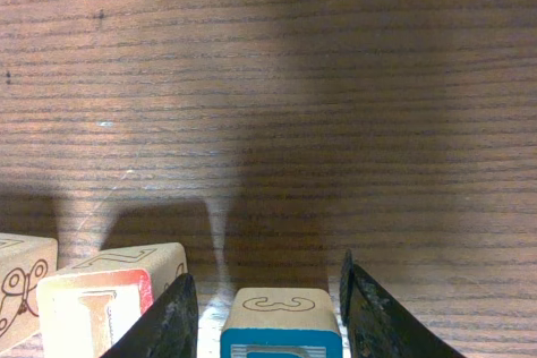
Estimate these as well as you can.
Suppose the block at pixel (x=281, y=334) and the cube at pixel (x=100, y=293) trade spots. Would the block at pixel (x=281, y=334) then be the one farther left in the image?
yes
Moving the cube at pixel (x=100, y=293) the least distance sideways to touch a side border, which border, right or left, would it touch?
left
